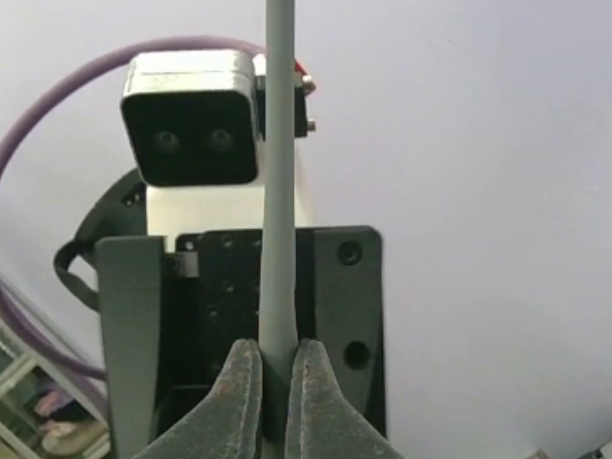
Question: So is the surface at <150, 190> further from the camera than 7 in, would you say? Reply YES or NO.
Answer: YES

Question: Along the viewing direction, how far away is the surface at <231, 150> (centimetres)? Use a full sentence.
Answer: Measured from the camera, the surface at <231, 150> is 22.9 cm away.

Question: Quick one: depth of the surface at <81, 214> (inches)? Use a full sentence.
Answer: The distance from the camera to the surface at <81, 214> is 24.8 in.

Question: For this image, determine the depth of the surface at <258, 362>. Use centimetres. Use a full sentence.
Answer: In camera coordinates, the surface at <258, 362> has a depth of 12.9 cm.

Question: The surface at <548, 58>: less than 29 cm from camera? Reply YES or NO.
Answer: NO

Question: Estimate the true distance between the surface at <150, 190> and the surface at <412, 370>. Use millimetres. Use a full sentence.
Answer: The Euclidean distance from the surface at <150, 190> to the surface at <412, 370> measures 490 mm.

